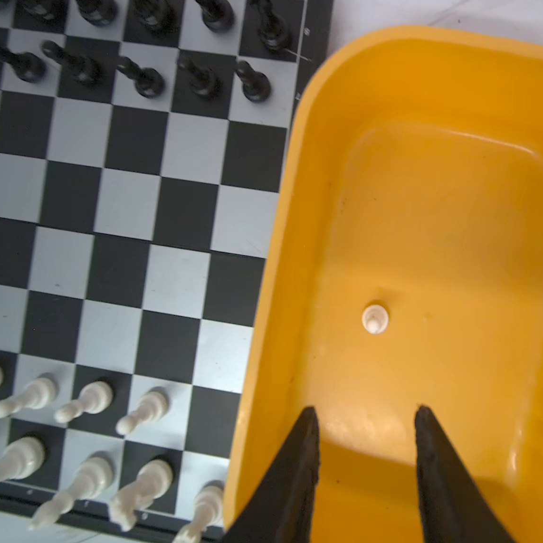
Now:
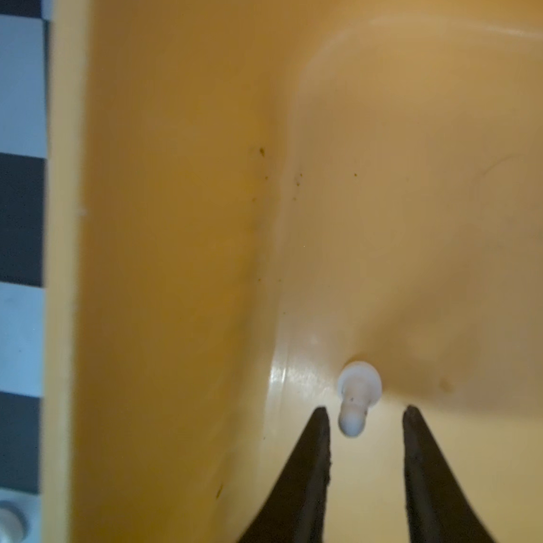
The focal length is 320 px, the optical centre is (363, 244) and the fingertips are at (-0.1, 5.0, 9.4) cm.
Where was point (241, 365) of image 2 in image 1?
[308, 302]
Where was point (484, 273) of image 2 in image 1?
[445, 253]
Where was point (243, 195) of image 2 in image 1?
[321, 205]
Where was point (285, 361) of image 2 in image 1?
[332, 303]
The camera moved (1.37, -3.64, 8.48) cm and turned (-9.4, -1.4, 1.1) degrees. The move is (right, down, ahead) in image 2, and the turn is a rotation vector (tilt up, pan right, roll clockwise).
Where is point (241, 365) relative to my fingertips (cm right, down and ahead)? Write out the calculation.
Same point in image 1: (308, 302)
Lens distortion: small
With the camera's turn undone = (308, 302) rotated by (9.4, 1.4, -1.1) degrees = (317, 250)
Disparity in y = 250 − 365 = -115 px
Pixels from centre = 250 − 244 = 6 px
Depth = (focal length × move down − pixels from centre × move ahead) ÷ disparity = (320 × (-3.64) − 6 × 8.48) ÷ (-115) = (-1164.8 − 50.88) ÷ (-115) = -1215.68 ÷ (-115) = 10.6 cm
Right of the camera ≈ -4.0 cm
Down from the camera ≈ 3.7 cm
Offset = (right, down, depth) − fingertips = (-4.0, 3.7, 10.6) − (-0.1, 5.0, 9.4) = (-3.9, -1.3, 1.2) cm
Between the fingers? no
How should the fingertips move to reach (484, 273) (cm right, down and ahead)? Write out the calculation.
Same point in image 1: (445, 253)
Lens distortion: small
With the camera's turn undone = (445, 253) rotated by (9.4, 1.4, -1.1) degrees = (454, 198)
Disparity in y = 198 − 273 = -75 px
Pixels from centre = 198 − 244 = -46 px
Depth = (focal length × move down − pixels from centre × move ahead) ÷ disparity = (320 × (-3.64) − (-46) × 8.48) ÷ (-75) = (-1164.8 − (-390.08)) ÷ (-75) = -774.72 ÷ (-75) = 10.3 cm
Right of the camera = (x − centre x) × depth ÷ focal length = (484 − 363) × 10.3 ÷ 320 = 3.9 cm
Down from the camera = (y − centre y) × depth ÷ focal length = (273 − 244) × 10.3 ÷ 320 = 0.9 cm
Offset = (right, down, depth) − fingertips = (3.9, 0.9, 10.3) − (-0.1, 5.0, 9.4) = (4.0, -4.1, 0.9) cm
Between the fingers? no
